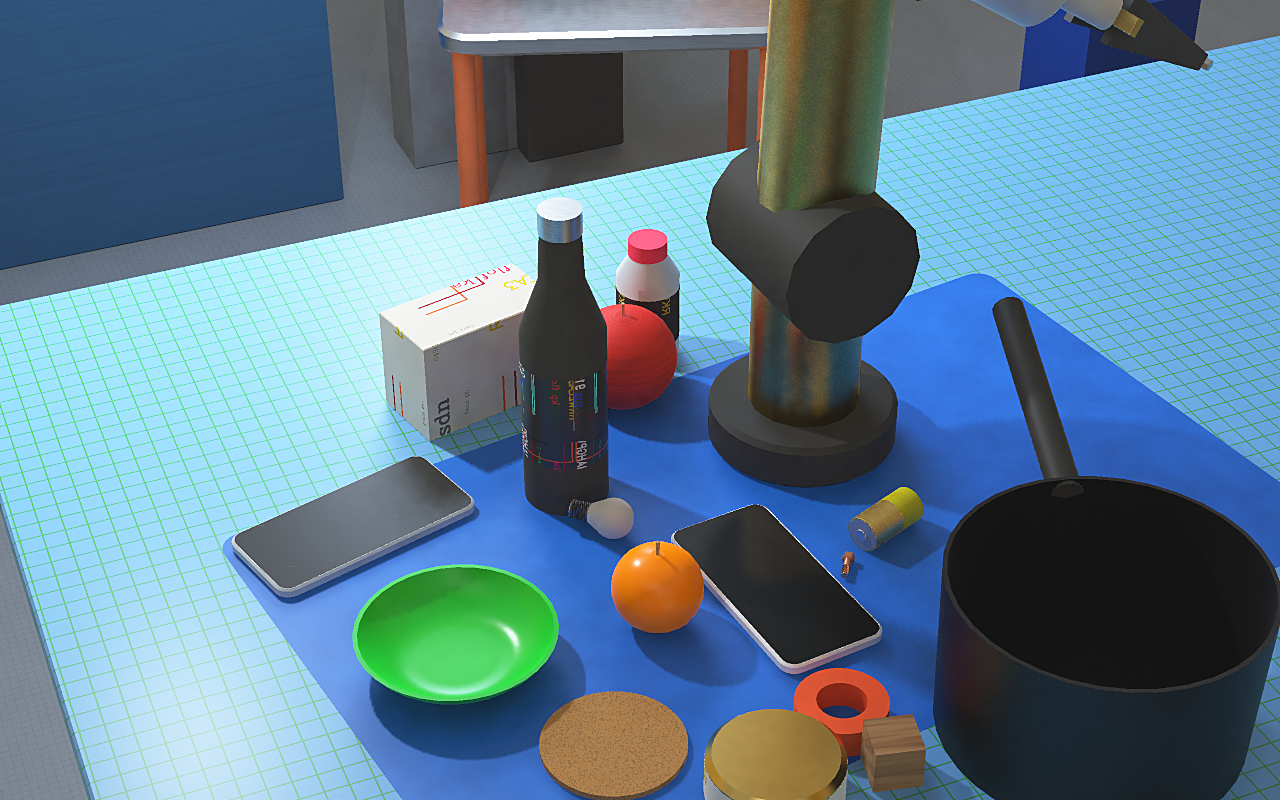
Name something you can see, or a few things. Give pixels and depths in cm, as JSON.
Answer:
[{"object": "phone", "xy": [777, 589], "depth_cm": 147.4}, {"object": "bulb", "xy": [605, 516], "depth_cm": 151.4}]

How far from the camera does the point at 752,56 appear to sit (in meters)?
3.661

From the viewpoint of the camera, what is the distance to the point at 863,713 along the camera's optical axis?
136.2 centimetres

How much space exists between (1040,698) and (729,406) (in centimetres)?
41.1

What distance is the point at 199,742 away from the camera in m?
1.369

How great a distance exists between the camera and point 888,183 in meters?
1.933

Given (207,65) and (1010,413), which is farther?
(207,65)

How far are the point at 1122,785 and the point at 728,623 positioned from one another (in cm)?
29.3

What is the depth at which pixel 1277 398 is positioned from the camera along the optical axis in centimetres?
166.8

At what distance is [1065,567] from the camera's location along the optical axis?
143.6 centimetres

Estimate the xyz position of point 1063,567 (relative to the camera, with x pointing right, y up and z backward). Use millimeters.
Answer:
(275, -109, -1436)

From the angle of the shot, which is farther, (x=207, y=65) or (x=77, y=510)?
(x=207, y=65)

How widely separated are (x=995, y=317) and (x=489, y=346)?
367 millimetres

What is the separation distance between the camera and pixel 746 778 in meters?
1.294

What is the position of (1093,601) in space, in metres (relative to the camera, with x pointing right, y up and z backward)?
(0.297, -0.132, -1.450)

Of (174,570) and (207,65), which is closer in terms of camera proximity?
(174,570)

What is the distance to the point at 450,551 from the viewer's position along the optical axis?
4.988 ft

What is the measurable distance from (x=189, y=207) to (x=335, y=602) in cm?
180.9
